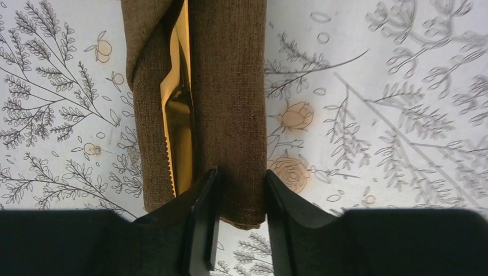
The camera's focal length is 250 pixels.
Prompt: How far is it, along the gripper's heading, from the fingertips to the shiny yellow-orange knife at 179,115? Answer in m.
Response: 0.019 metres from the fingertips.

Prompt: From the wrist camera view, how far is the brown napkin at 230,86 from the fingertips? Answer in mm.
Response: Approximately 51 millimetres.

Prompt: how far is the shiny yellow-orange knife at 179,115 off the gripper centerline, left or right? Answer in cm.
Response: Estimate: 3.5 centimetres to the left.

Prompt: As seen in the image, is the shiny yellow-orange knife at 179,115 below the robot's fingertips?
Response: No.

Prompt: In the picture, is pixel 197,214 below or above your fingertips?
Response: Pixel 197,214 appears below the fingertips in the picture.

